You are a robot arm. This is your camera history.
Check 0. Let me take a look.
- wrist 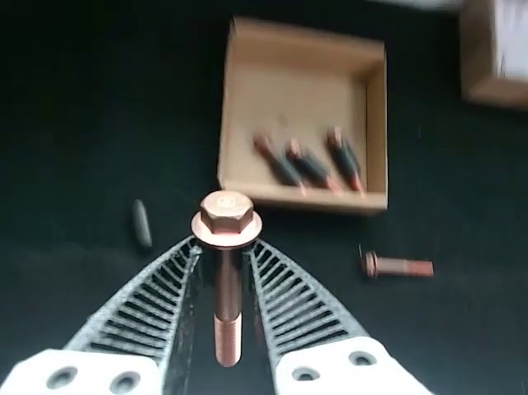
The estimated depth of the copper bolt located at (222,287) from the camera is 12.1 cm.
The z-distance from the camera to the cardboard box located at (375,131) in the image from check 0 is 39.0 cm.
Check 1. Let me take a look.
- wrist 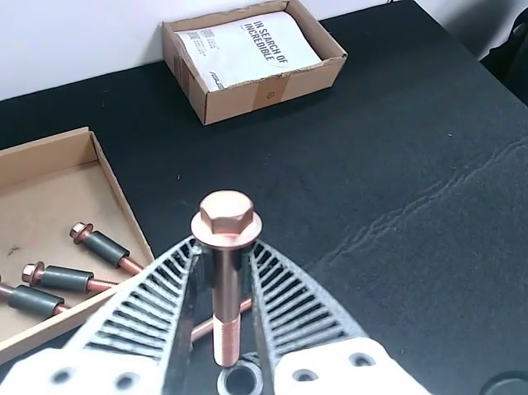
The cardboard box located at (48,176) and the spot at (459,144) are 47.7 cm apart.
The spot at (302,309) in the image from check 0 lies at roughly 9.2 cm from the camera.
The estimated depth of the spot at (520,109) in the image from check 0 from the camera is 44.1 cm.
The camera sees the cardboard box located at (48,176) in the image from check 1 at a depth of 34.8 cm.
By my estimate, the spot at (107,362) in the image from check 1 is 7.2 cm from the camera.
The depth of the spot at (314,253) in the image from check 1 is 36.6 cm.
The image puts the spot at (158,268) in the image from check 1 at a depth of 10.6 cm.
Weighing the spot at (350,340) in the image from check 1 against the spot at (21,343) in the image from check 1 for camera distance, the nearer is the spot at (350,340) in the image from check 1.
